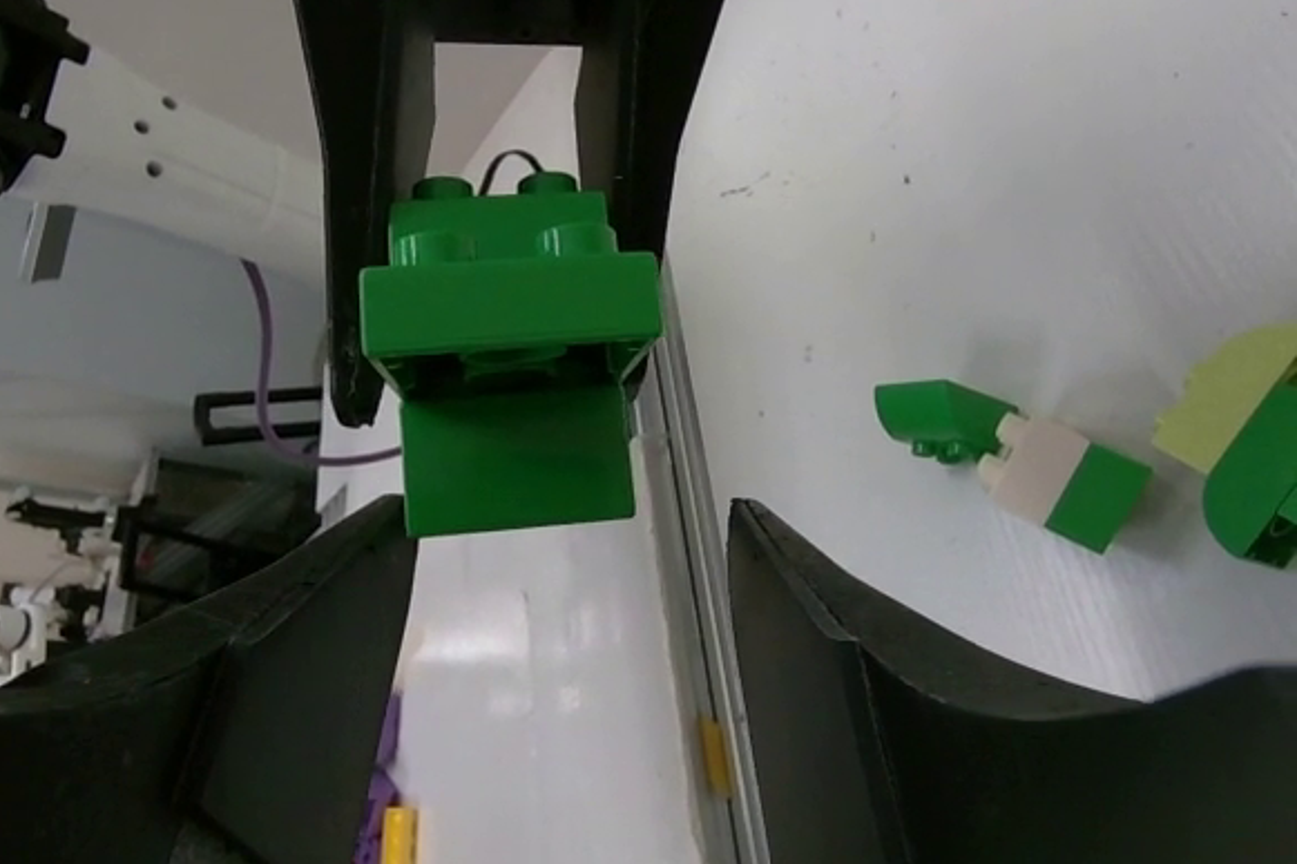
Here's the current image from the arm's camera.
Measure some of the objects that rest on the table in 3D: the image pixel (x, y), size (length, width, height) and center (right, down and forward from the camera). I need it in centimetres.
1. green and white block: [1048, 474]; [3.6, 3.2, 4.6]; [14.2, 1.8, 29.5] cm

